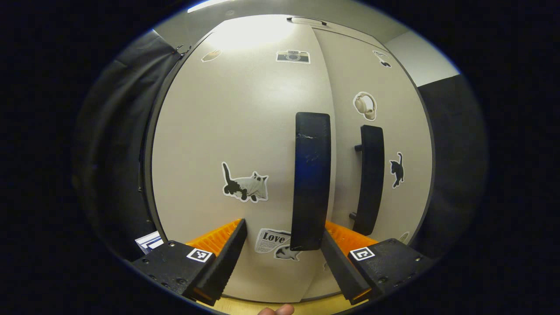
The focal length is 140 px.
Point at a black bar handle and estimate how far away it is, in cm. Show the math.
Position in the image: (312, 174)
Edge pixels: (294, 181), (330, 182)
Apparent size = sqrt((330 - 294)^2 + (182 - 181)^2) = 36 px
True size ≈ 2.9 cm
Distance = focal length * true size / apparent size = 140 * 2.9 / 36 = 11.3 cm
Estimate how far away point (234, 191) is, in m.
0.146
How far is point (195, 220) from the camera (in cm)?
14.4
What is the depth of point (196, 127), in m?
0.153
